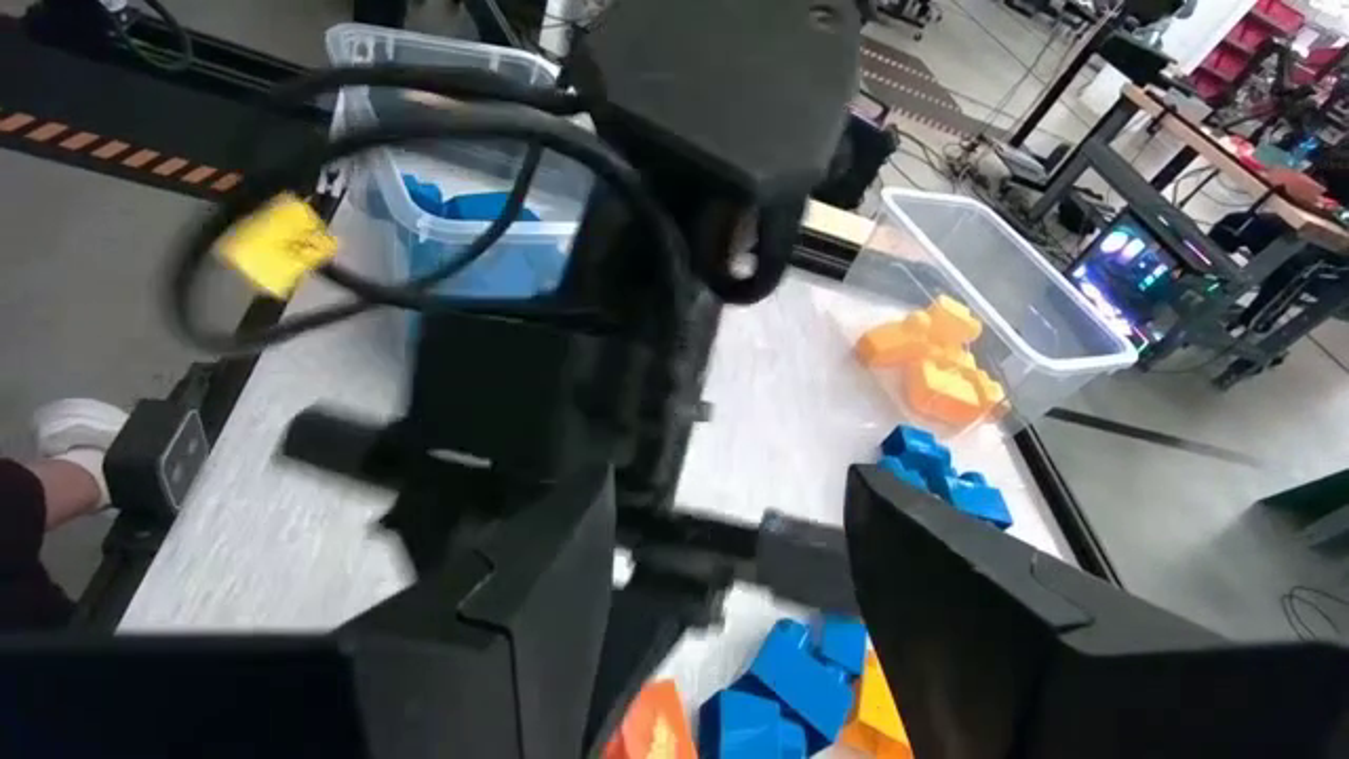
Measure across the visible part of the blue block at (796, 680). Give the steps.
Physical span ≈ 6.3 cm
Opposite edges: (761, 650), (844, 721)
Span in the image = √((844 - 761)² + (721 - 650)²) = 109 px
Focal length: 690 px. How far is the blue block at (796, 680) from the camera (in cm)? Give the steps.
Distance from the camera = focal length × physical span / span in the image = 690 × 6.3 / 109 = 39.9 cm
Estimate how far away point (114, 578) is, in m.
0.342
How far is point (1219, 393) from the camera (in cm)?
334.0
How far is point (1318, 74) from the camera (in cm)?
321.8
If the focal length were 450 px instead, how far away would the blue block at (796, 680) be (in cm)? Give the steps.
Distance from the camera = focal length × physical span / span in the image = 450 × 6.3 / 109 = 26.0 cm
